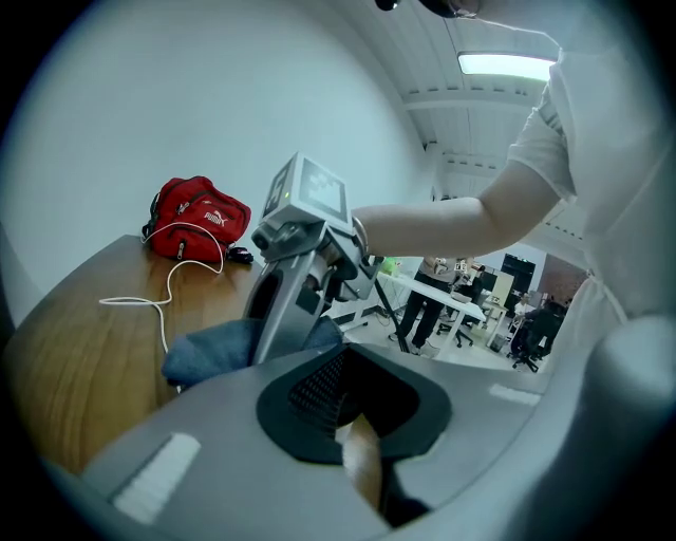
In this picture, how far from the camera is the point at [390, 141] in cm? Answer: Around 137 centimetres.
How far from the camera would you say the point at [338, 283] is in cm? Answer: Around 17 centimetres.
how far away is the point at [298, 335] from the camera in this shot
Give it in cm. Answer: Around 11 centimetres.
